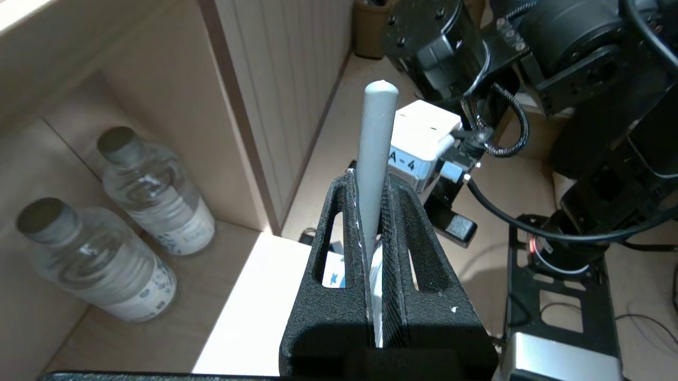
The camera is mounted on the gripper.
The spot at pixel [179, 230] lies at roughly 374 mm from the camera.
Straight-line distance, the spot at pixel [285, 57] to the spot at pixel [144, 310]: 796 mm.
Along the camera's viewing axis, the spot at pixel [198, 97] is 283 mm out.
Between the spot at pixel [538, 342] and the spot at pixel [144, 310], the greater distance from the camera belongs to the spot at pixel [538, 342].
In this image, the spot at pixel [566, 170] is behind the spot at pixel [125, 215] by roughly 941 mm.
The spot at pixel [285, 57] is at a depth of 968 mm.
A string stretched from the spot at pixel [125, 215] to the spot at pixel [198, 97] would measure 199 mm.
